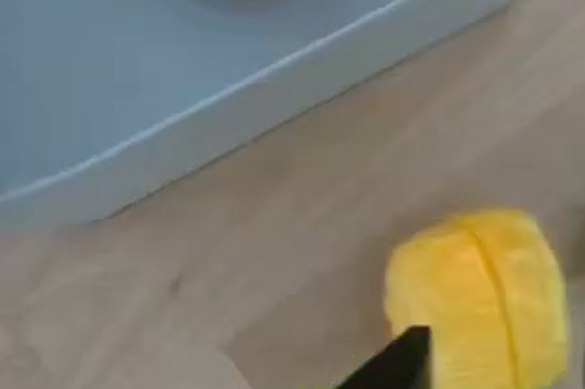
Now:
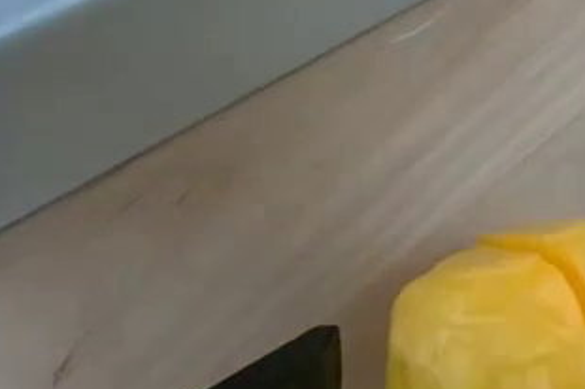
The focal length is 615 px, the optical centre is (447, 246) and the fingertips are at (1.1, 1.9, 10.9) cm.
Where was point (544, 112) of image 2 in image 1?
[487, 133]
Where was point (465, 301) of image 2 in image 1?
[425, 256]
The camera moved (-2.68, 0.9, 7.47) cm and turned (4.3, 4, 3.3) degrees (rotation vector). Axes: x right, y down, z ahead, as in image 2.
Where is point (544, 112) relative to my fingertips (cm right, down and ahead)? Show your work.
In image 1: (487, 133)
Lens distortion: small
Corrected for the turn = (487, 133) rotated by (-4.3, -4, -3.3) degrees = (439, 179)
Disparity in x = 439 − 544 = -105 px
Pixels from centre = 439 − 447 = -8 px
Depth = (focal length × move right − pixels from centre × move ahead) / disparity = (615 × (-2.68) − (-8) × 7.47) / (-105) = (-1648.2 − (-59.76)) / (-105) = -1588.44 / (-105) = 15.1 cm
Right of the camera = (x − centre x) × depth / focal length = (544 − 447) × 15.1 / 615 = 2.4 cm
Down from the camera = (y − centre y) × depth / focal length = (112 − 246) × 15.1 / 615 = -3.3 cm
From the fingertips = (right, down, depth) − fingertips = (2.4, -3.3, 15.1) − (1.1, 1.9, 10.9) = (1.3, -5.2, 4.2) cm
Is that point where the fingertips would close? no
